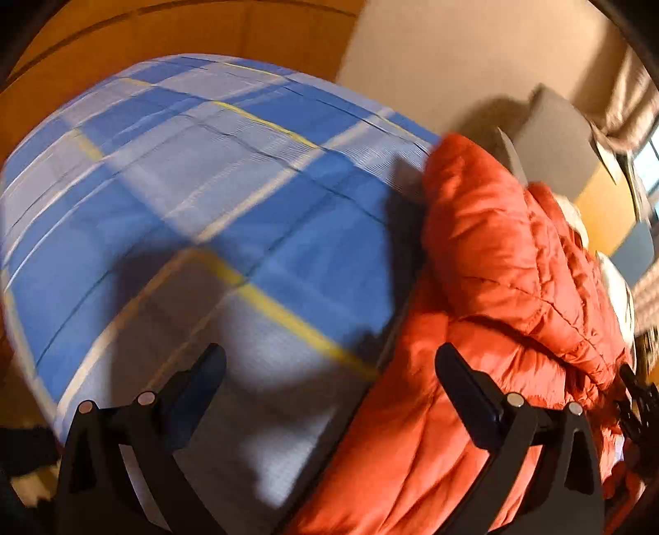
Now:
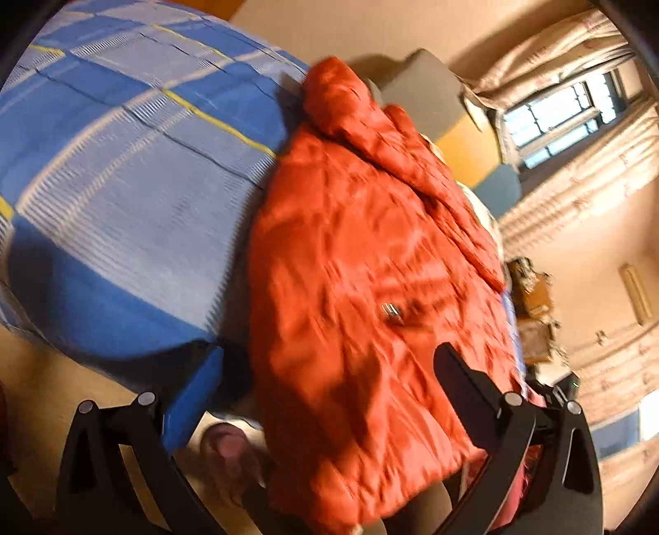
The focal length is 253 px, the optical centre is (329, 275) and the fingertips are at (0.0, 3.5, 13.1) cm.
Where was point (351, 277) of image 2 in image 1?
out of view
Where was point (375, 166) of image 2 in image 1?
[520, 345]
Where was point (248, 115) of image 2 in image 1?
[335, 274]
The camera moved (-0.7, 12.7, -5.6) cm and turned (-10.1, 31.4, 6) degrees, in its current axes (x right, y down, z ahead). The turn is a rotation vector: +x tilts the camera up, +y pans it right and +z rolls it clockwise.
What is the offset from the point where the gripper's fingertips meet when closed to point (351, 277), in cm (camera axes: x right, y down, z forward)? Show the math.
Same point in image 1: out of view, so can't triangulate
Depth by eye ≈ 14.9 cm
Right of the camera = (x - centre x) · depth / focal length = (351 - 329) · 14.9 / 253 = 1.3 cm
Down from the camera = (y - centre y) · depth / focal length = (277 - 275) · 14.9 / 253 = 0.1 cm
From the fingertips = (right, down, depth) - fingertips = (1.3, 0.1, 14.9) - (0.0, 3.5, 13.1) = (1.3, -3.4, 1.8) cm
Is that point where the fingertips would close? no
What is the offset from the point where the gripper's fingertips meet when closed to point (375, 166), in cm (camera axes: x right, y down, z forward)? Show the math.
Same point in image 1: (520, 345)
Lens distortion: too large to triangulate
Depth by eye ≈ 25.4 cm
Right of the camera ≈ 4.9 cm
Down from the camera ≈ -11.8 cm
From the fingertips = (right, down, depth) - fingertips = (4.9, -11.8, 25.4) - (0.0, 3.5, 13.1) = (4.9, -15.3, 12.3) cm
Is that point where the fingertips would close? no
